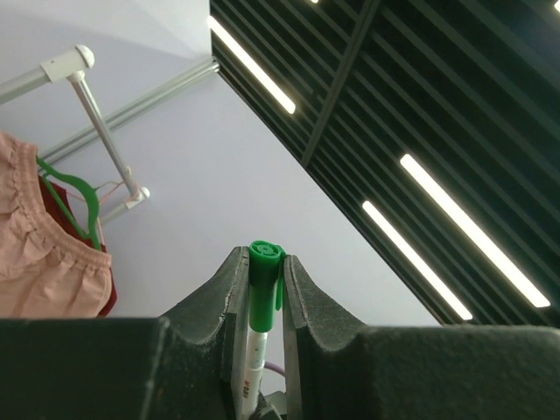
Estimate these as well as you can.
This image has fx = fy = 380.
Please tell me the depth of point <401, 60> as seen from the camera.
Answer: 1.964 m
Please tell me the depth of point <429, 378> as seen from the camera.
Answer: 0.031 m
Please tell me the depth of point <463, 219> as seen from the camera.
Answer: 2.281 m
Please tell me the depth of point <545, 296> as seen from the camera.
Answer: 2.130 m
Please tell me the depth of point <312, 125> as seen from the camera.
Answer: 3.012 m
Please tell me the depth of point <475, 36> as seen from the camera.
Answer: 1.604 m
